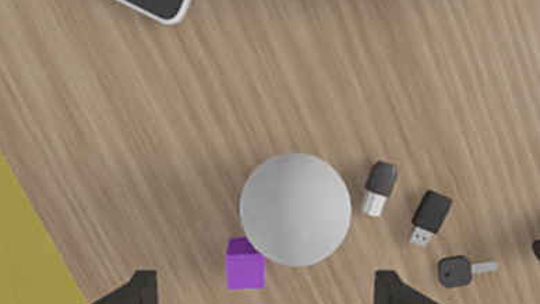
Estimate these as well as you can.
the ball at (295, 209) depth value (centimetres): 17.7
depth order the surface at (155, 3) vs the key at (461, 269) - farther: key at (461, 269)
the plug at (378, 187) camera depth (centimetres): 22.8
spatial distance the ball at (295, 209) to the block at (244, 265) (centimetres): 7.3
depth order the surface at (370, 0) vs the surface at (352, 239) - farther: surface at (352, 239)
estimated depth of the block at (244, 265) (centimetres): 22.8
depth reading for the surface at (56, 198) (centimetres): 24.2
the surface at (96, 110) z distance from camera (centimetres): 22.8
